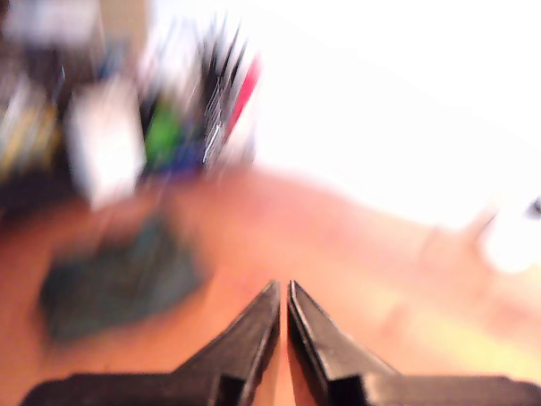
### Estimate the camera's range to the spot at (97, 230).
26.1 inches

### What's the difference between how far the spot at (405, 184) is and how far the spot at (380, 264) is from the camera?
7.5 inches

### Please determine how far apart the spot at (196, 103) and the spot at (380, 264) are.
24.5 inches

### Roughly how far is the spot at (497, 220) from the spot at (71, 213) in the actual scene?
28.6 inches

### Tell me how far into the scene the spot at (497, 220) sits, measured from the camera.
27.1 inches

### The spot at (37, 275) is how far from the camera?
21.8 inches

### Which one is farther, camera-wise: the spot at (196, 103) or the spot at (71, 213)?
the spot at (196, 103)

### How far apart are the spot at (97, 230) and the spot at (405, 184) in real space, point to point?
22.3 inches

